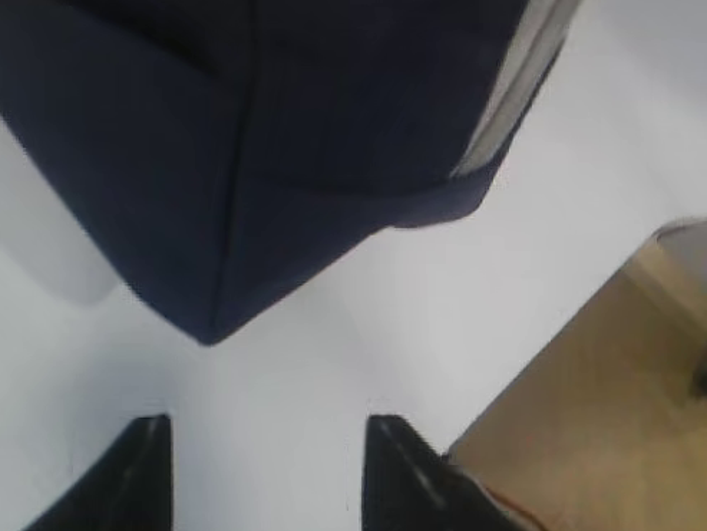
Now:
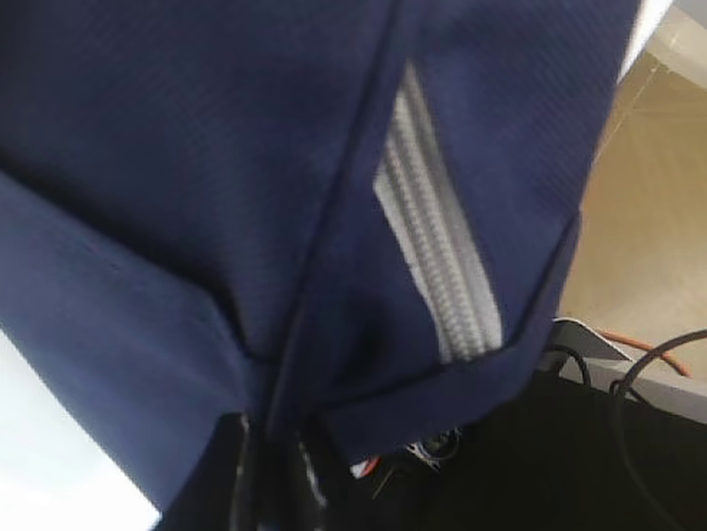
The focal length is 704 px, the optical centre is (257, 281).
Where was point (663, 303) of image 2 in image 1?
[548, 471]
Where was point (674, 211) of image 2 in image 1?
[576, 386]
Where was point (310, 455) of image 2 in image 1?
on the gripper
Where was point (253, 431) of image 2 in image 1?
on the gripper
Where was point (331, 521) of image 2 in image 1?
on the gripper
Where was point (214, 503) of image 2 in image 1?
on the gripper
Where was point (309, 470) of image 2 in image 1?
on the gripper
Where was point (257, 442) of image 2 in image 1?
on the gripper
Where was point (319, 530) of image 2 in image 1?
on the gripper
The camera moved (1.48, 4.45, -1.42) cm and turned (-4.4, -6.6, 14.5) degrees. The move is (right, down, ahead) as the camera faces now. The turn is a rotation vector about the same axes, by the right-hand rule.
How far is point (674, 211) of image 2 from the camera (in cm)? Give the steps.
Same point in image 1: (576, 386)
Lens distortion: small
Without the rotation = (576, 386) rotated by (4.4, 6.6, -14.5) degrees = (688, 238)
Shift in y = 238 - 211 = 27 px
Pixels from centre = 238 - 281 = -43 px
Depth = (focal length * move down - pixels from centre * move ahead) / shift = (704 * 4.45 - (-43) * (-1.42)) / 27 = (3132.8 - 61.06) / 27 = 3071.74 / 27 = 113.8 cm
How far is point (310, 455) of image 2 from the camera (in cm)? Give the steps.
Same point in image 1: it moves with the camera, so can't triangulate
Depth by eye ≈ 9.9 cm
